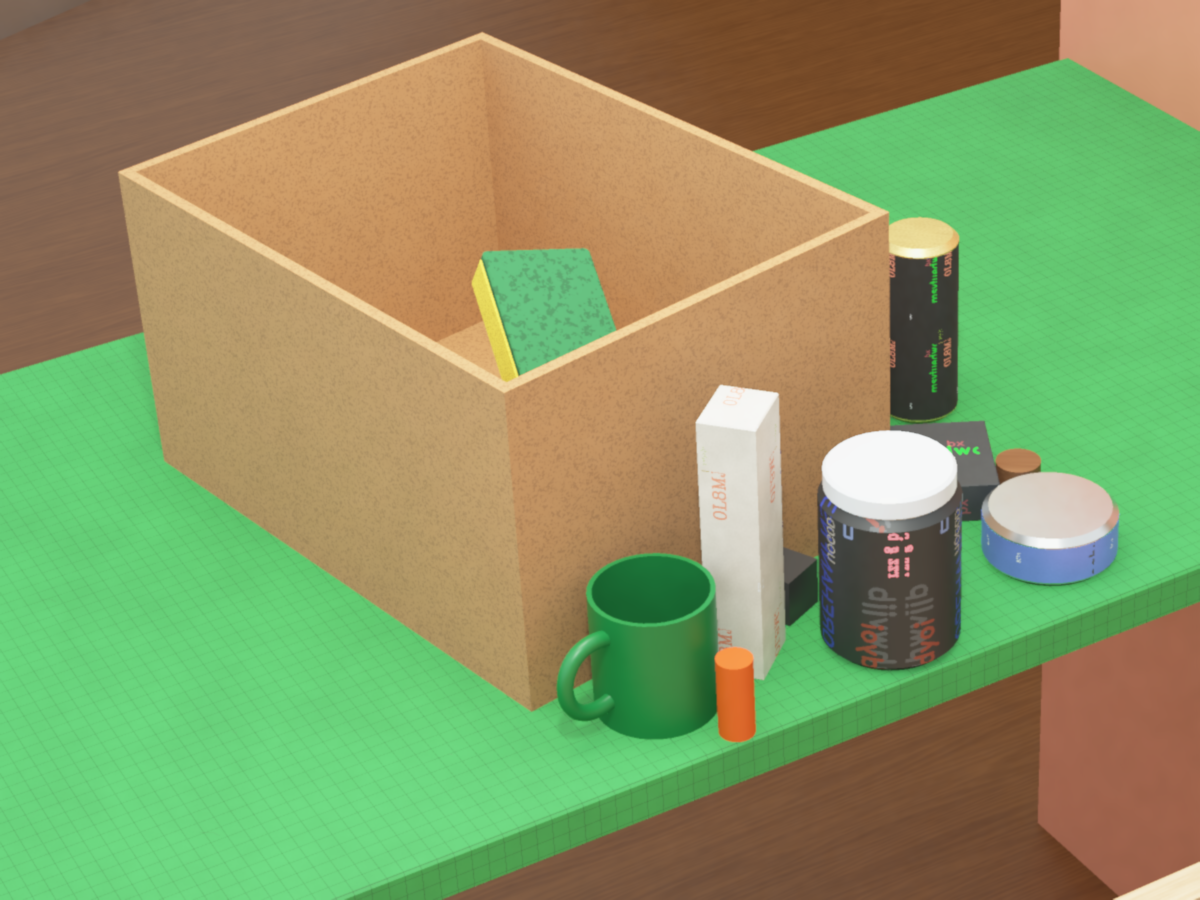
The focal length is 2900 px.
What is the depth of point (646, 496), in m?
1.714
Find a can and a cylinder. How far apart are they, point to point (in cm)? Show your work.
Can: at (1049, 529), depth ~ 179.0 cm
Cylinder: at (735, 694), depth ~ 166.5 cm
Offset in the image plane ~ 22.0 cm
Depth offset = 179.0 - 166.5 = 12.5 cm
Straight-line distance = sqrt(offset in the image plane**2 + depth offset**2) = sqrt(22.0**2 + 12.5**2) = 25.3 cm
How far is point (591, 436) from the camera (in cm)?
166.3
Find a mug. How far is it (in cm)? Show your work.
Position in the image: (647, 659)
Edges: (635, 737), (641, 554)
Size in pixels = sqrt((641 - 635)**2 + (737 - 554)**2) = 183 px
Physical size ~ 10.8 cm
Distance = focal length * physical size / size in pixels = 2900 * 10.8 / 183 = 171.1 cm
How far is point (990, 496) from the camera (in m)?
1.826
